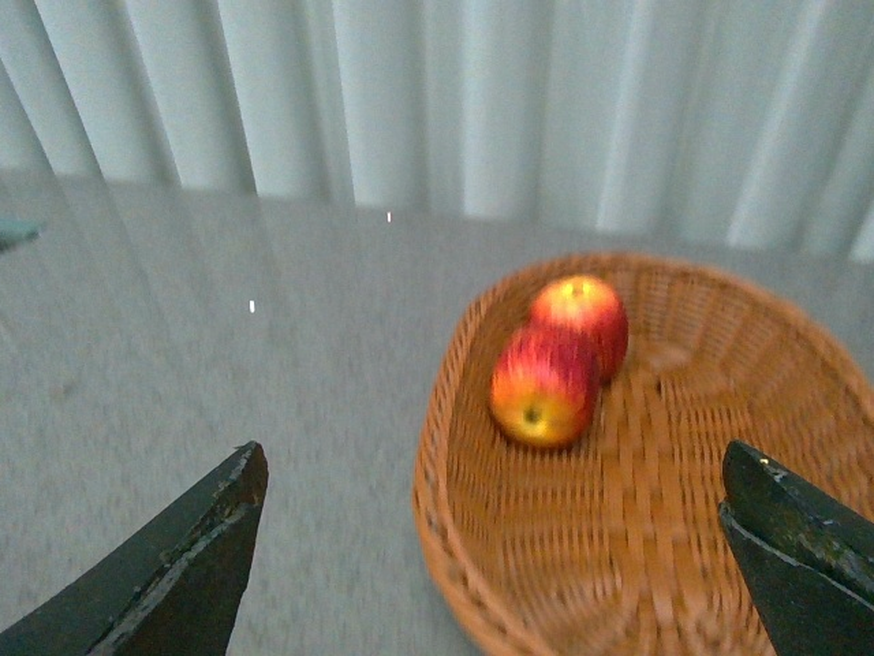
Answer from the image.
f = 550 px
Operator: With x right, y down, z forward as the camera axes, give the position of the apple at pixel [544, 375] relative to the gripper's fingertips in inches.
Robot: (2.0, 0.0, 7.9)
